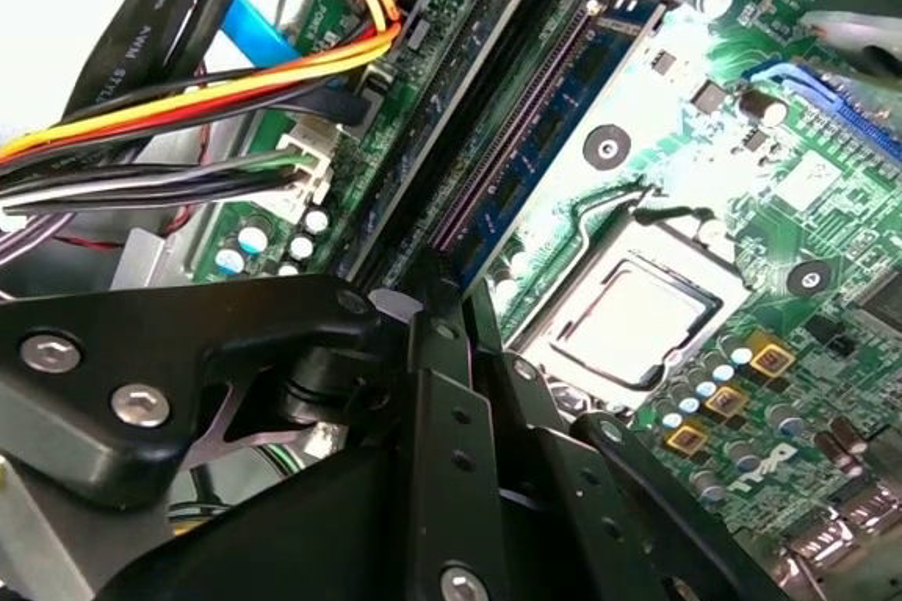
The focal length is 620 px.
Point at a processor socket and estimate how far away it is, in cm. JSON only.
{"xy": [649, 293], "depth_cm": 17.5}
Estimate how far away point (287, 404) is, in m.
0.11
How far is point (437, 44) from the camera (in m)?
0.14
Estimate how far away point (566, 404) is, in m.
0.20
